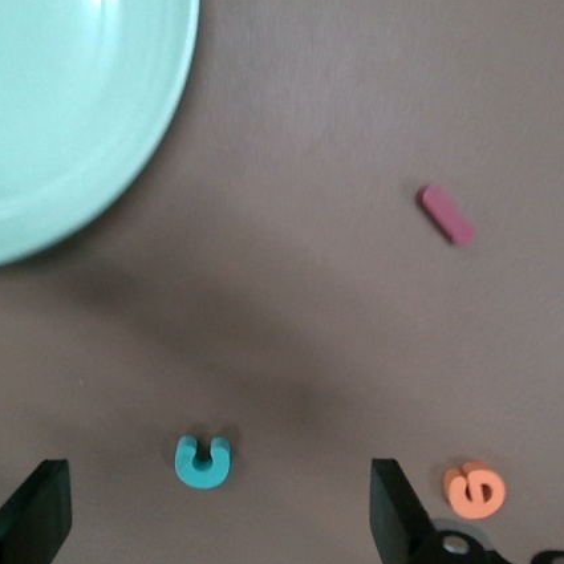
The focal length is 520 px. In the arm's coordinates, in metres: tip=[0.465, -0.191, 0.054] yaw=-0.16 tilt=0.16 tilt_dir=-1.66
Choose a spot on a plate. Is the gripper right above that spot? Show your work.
Plate: at (3, 85)
Where the gripper would land: (228, 382)
Error right in the picture ≈ -0.082 m
Error up in the picture ≈ 0.126 m
Picture right, in the arm's axes = (cos(yaw), sin(yaw)) = (cos(-0.16), sin(-0.16)) = (0.987, -0.159)
Picture up, in the arm's axes = (-sin(yaw), cos(yaw)) = (0.159, 0.987)
Move = error right × picture right + error up × picture up = -0.082 × (0.987, -0.159) + 0.126 × (0.159, 0.987) = (-0.061, 0.137) m
New position = tip + move = (0.465, -0.191) + (-0.061, 0.137) = (0.404, -0.054) m
Length of the move = √((-0.061)² + 0.137²) = 0.150 m
Lined up (within 0.02 m)? 0.150 ≥ 0.02, so no
